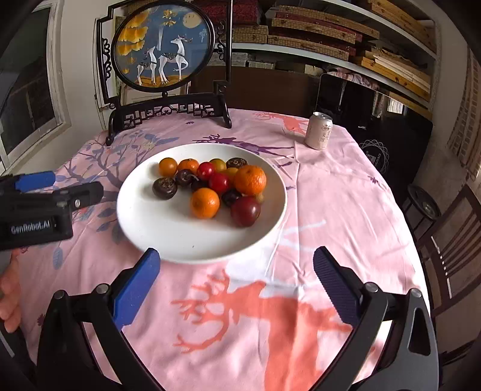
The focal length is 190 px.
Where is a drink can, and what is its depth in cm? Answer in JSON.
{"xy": [319, 127], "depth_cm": 40.5}
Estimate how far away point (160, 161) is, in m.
0.302
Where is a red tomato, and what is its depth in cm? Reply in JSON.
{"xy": [206, 168], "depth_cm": 27.3}
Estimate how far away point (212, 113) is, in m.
0.553
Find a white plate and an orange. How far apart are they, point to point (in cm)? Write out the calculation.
White plate: pixel (164, 226), depth: about 24.1 cm
Orange: pixel (204, 200), depth: about 23.5 cm
Difference in the image plane: about 6.9 cm
Depth difference = 24.1 - 23.5 = 0.6 cm
Total distance = sqrt(difference in the image plane^2 + depth difference^2) = sqrt(6.9^2 + 0.6^2) = 6.9 cm
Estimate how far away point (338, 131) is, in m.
0.557
